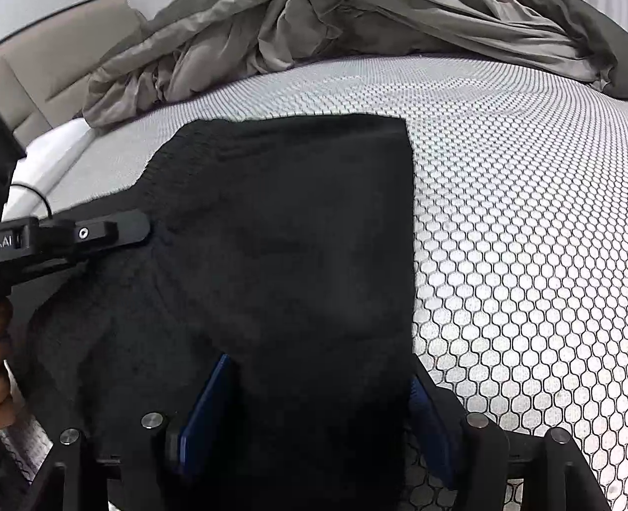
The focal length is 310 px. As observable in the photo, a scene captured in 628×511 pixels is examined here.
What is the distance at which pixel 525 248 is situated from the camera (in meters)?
0.155

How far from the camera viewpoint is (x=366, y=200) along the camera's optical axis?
0.184 metres

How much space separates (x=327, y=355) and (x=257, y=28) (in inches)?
27.33

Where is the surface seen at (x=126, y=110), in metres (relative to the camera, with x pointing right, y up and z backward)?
(-0.492, 0.392, -0.631)

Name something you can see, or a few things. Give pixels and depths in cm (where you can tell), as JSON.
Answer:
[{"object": "crumpled grey duvet", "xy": [373, 25], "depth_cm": 50.6}, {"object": "white honeycomb-patterned mattress", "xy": [548, 263], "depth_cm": 14.3}, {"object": "beige headboard", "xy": [36, 74]}]

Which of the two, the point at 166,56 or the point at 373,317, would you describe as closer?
the point at 373,317

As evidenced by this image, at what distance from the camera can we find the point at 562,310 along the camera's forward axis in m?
0.122

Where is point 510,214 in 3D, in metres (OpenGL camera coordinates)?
(0.134, 0.030, -0.176)

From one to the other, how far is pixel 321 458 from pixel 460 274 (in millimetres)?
117

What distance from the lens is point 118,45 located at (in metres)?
0.508

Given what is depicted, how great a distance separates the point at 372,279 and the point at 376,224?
0.039m

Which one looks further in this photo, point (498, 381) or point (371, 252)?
point (371, 252)

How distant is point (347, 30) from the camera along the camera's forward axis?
1.765 feet

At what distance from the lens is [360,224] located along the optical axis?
17.2 cm

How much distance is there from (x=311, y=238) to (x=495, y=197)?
0.139m

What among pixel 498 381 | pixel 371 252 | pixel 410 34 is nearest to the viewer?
pixel 498 381

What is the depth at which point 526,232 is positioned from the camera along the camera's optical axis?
6.39 inches

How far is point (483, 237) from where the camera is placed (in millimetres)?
168
